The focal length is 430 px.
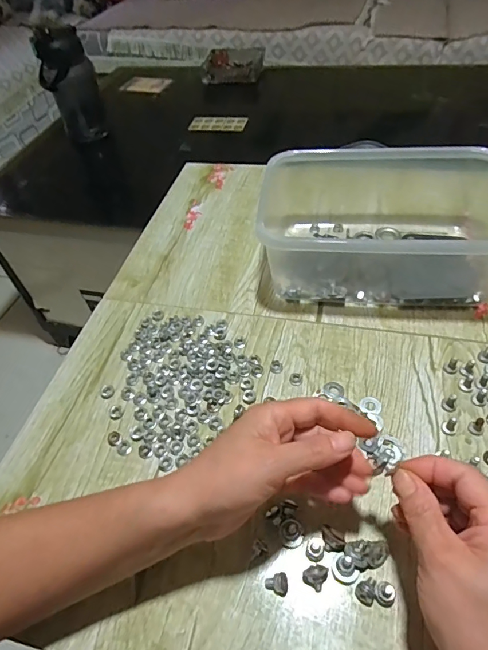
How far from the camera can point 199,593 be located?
29.2 centimetres

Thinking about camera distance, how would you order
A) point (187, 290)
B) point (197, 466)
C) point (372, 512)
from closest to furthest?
point (197, 466) → point (372, 512) → point (187, 290)

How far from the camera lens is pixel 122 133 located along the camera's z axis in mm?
960

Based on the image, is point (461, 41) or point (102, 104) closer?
point (102, 104)

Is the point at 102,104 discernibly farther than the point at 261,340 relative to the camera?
Yes

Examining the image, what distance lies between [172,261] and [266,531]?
32.4 cm

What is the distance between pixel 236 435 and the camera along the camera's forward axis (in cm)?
26.4

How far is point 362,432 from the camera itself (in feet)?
0.924

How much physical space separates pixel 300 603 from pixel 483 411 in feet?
0.678

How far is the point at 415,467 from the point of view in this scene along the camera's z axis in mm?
263

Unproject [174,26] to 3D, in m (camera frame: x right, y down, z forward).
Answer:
(-0.246, -1.067, 1.552)

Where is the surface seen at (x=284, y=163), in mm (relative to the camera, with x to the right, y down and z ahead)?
(44, -177, 477)

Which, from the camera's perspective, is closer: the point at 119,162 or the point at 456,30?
the point at 119,162

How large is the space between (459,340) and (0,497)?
41.5 cm

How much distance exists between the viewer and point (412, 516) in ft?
0.804

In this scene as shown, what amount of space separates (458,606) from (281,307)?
0.972 feet

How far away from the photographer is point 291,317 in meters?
0.445

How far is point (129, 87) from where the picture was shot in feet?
3.661

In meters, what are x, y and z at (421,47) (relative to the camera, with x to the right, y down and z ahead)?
(0.558, -0.873, 1.363)

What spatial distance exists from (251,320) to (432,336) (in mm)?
176

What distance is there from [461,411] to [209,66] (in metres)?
1.053

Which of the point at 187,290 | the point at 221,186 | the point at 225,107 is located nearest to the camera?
the point at 187,290

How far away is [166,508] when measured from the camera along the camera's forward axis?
246mm
